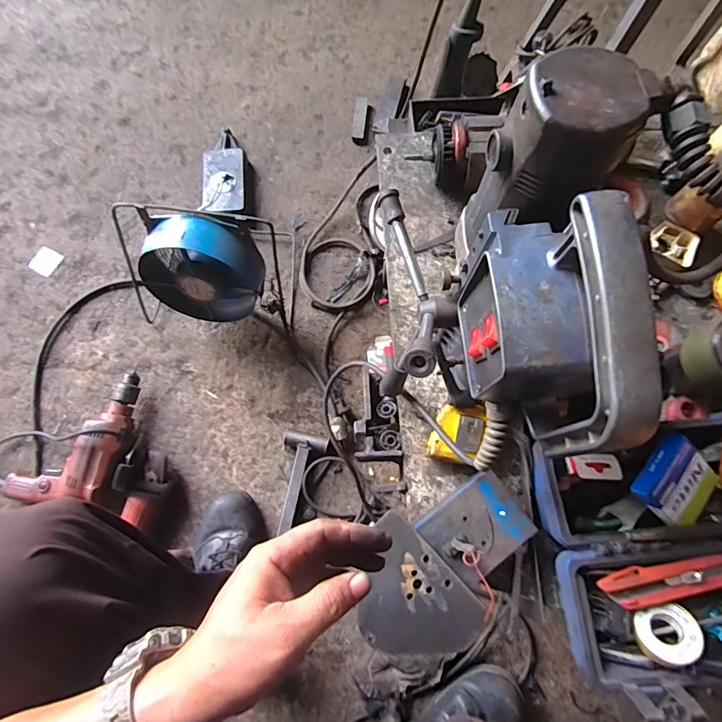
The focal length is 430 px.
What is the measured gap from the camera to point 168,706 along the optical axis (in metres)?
0.248

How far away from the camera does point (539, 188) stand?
0.302 m

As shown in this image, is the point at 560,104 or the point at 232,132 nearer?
the point at 560,104

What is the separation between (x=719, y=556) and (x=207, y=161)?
3.565 ft

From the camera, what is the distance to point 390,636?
0.417m

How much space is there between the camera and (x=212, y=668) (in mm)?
248

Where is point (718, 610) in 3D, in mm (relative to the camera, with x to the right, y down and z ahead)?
(343, 239, 412)

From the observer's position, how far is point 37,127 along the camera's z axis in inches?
40.86

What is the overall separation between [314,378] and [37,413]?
54.5 cm

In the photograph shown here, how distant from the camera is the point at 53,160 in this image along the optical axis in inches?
39.73

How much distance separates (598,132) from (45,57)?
55.28 inches

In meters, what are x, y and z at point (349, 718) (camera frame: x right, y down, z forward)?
(-0.019, 0.576, 0.691)

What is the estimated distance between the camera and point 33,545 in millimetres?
313

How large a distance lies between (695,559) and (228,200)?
0.976 meters

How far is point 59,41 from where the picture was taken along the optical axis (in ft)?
3.604

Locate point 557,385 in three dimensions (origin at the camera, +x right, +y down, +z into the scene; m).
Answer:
(0.169, 0.021, 0.368)

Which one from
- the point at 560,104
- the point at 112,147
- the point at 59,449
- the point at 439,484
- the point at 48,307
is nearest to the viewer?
the point at 560,104

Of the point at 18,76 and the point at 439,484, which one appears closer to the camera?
the point at 439,484

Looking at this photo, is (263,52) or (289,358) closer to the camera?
(289,358)

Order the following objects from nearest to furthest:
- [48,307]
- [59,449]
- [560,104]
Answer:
1. [560,104]
2. [59,449]
3. [48,307]

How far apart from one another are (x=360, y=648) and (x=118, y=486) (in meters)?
0.491

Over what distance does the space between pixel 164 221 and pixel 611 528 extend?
77.1cm

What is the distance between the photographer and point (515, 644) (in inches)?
28.53
